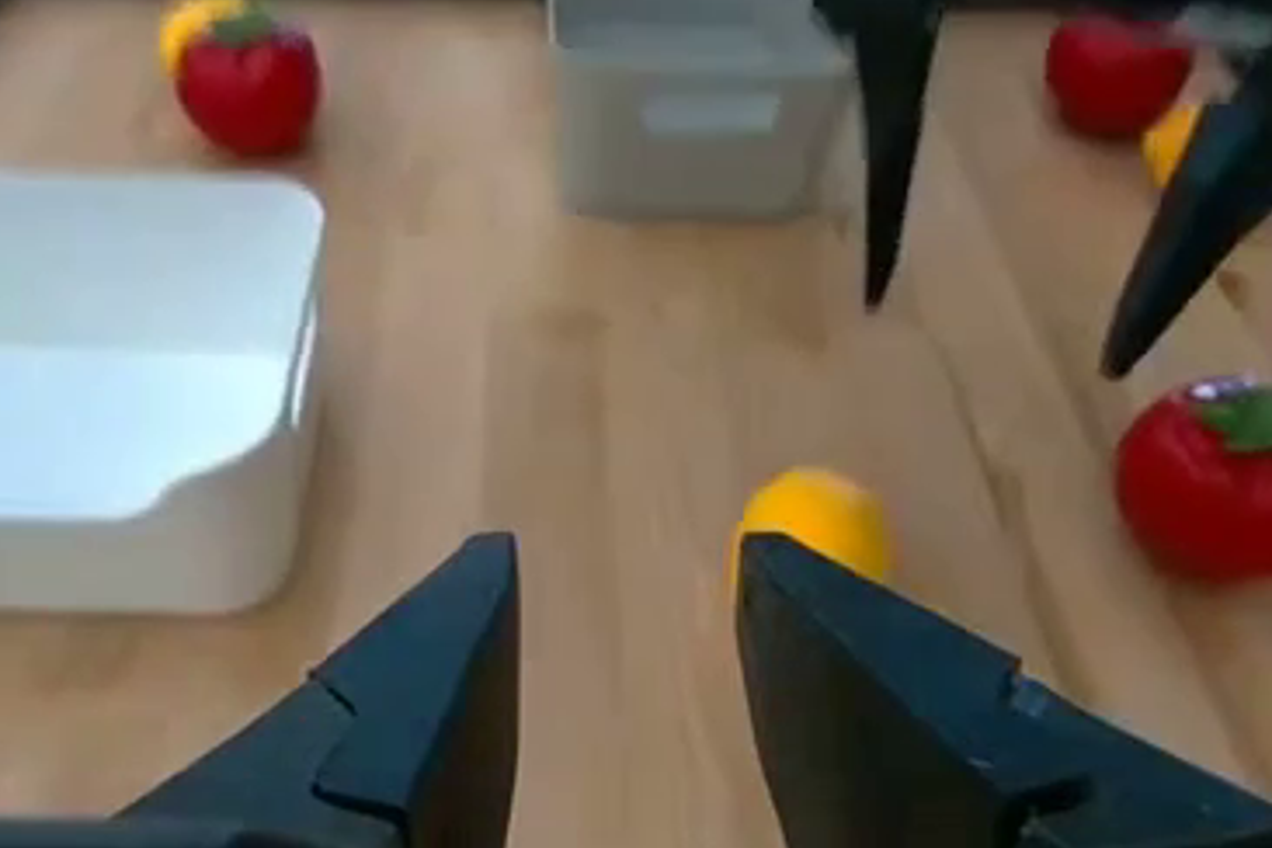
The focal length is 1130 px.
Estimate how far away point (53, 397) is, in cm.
43.1
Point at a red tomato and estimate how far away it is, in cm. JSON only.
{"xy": [1235, 481], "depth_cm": 35.2}
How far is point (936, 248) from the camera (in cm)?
52.1
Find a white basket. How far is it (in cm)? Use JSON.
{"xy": [1, 425], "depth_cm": 42.1}
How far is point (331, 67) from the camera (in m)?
0.617
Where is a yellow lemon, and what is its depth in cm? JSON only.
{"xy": [178, 29], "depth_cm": 54.6}
